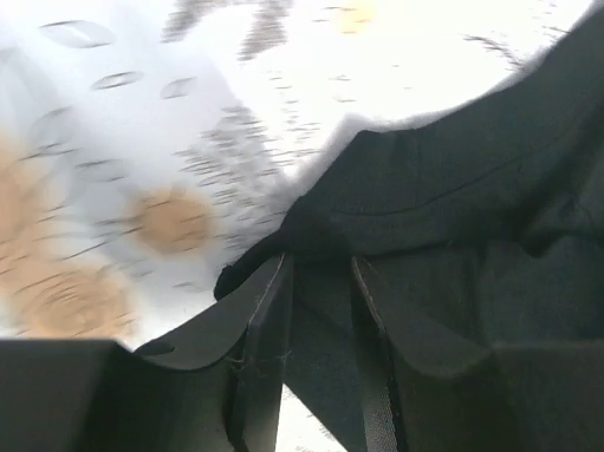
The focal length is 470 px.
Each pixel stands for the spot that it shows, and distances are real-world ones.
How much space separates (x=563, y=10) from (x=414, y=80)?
6.1cm

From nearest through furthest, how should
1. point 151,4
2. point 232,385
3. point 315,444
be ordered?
1. point 232,385
2. point 151,4
3. point 315,444

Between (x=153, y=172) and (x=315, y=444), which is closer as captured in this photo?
(x=153, y=172)

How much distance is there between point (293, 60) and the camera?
13.1 cm

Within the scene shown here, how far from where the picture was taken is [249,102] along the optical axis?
5.19 inches

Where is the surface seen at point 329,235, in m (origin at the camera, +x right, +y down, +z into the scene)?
(0.009, 0.003, 0.152)

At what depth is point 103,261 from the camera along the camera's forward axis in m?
0.137

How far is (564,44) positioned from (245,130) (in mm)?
117

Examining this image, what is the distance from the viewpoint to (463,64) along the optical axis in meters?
0.148

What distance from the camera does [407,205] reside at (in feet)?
0.510

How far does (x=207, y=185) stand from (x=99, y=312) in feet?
0.165

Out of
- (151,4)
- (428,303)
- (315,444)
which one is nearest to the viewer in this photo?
(151,4)

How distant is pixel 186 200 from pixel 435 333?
83 mm

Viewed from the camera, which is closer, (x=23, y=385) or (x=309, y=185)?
(x=23, y=385)

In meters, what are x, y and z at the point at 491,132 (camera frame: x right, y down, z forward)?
(0.066, -0.033, 0.157)

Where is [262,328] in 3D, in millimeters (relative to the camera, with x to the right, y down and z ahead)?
(-8, 21, 94)

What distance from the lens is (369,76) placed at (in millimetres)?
139

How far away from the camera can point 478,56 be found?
14.8 cm

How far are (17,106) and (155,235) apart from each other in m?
0.048

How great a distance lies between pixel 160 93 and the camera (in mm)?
124

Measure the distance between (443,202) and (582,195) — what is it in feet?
0.179

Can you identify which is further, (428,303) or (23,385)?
(428,303)

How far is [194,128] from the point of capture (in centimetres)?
13.0
